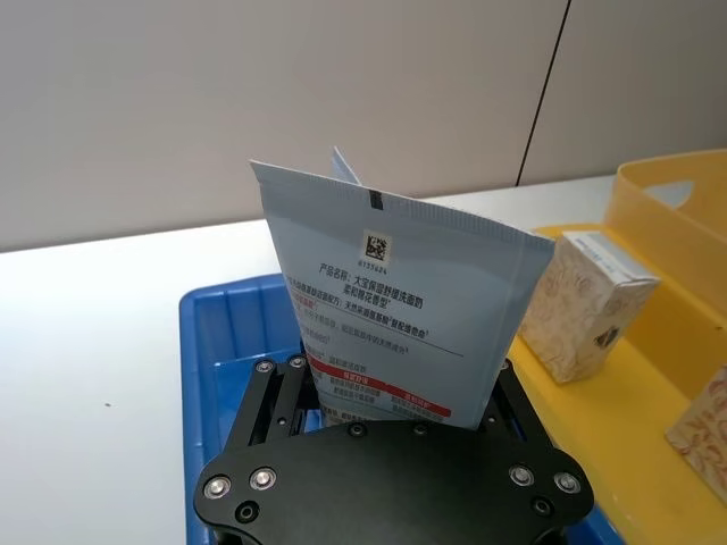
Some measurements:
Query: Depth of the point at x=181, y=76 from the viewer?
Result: 15 in.
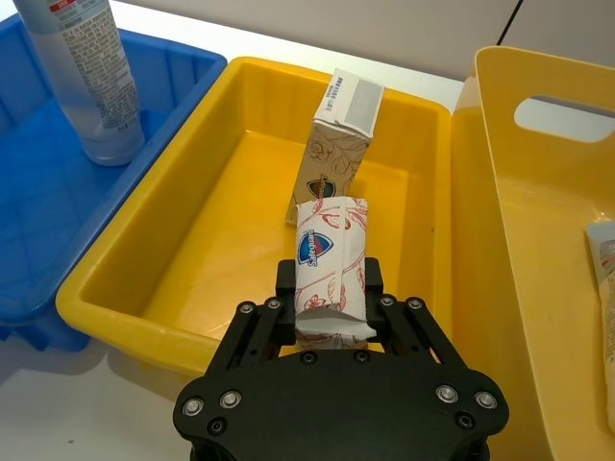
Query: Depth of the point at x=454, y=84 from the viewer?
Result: 18 in.
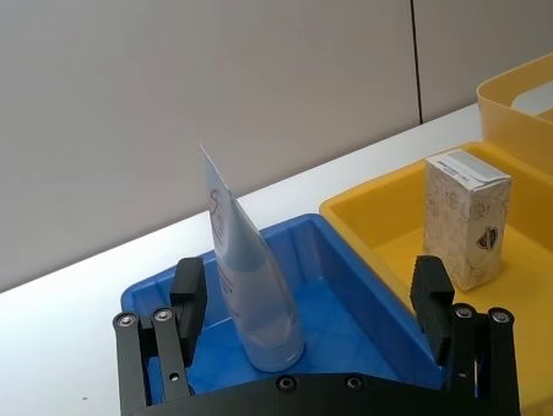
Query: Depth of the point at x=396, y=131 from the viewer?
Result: 26 in.
